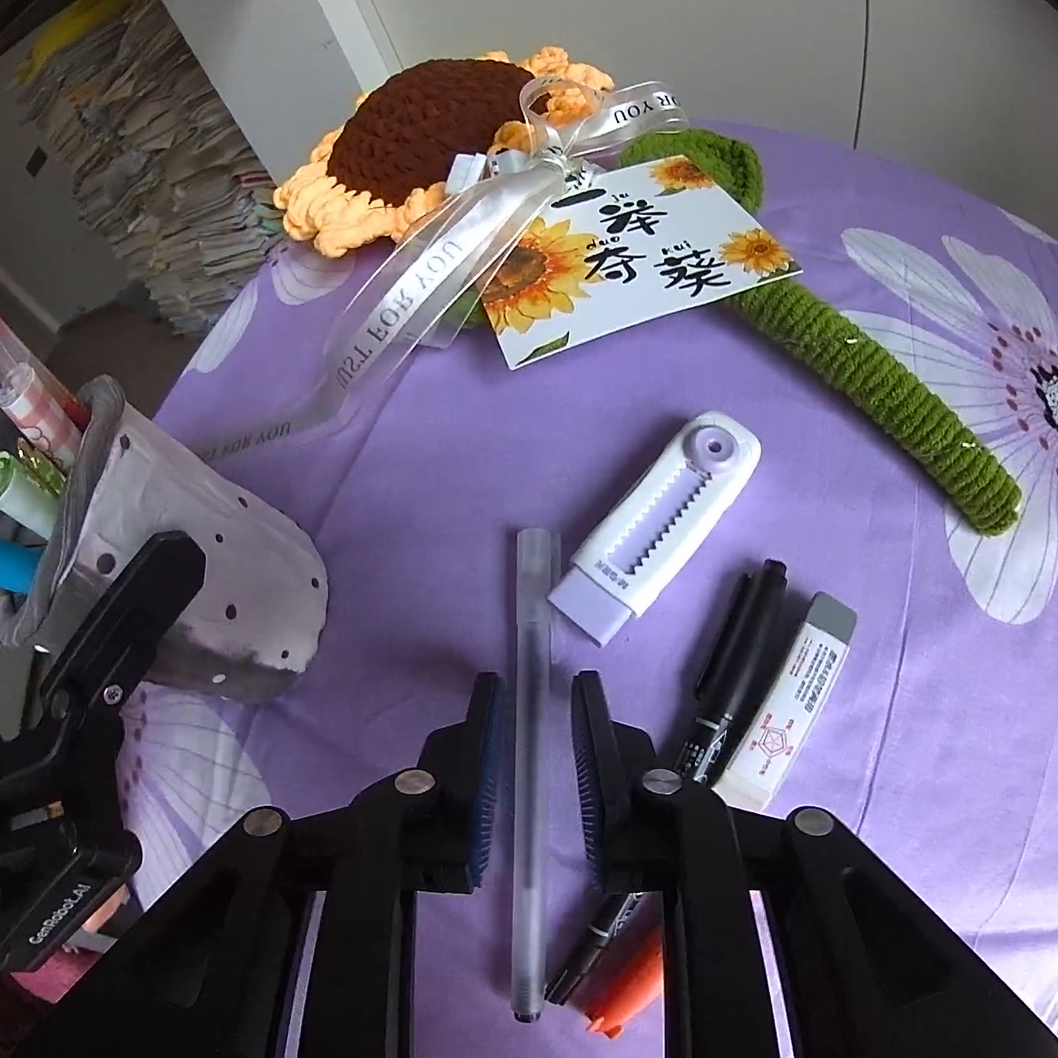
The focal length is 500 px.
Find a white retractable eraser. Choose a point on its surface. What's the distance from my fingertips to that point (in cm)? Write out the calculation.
Where the fingertips would meet: pixel (544, 694), depth ≈ 12.9 cm
White retractable eraser: pixel (654, 530), depth ≈ 13.4 cm
Forward = object depth − fingertip depth = 13.4 − 12.9 = 0.5 cm
Right of the fingertips ≈ 3.0 cm
Down from the fingertips ≈ -4.4 cm
Straight-line distance = √(forward² + right² + down²) = √(0.5² + 3.0² + (-4.4)²) = 5.3 cm
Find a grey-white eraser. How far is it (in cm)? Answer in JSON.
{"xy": [797, 699], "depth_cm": 11.1}
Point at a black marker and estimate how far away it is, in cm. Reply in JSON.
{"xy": [732, 666], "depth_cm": 11.9}
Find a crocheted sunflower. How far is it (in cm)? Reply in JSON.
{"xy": [430, 131], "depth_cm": 17.2}
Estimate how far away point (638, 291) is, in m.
0.146
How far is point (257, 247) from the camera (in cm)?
77.1
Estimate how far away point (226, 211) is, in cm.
67.8
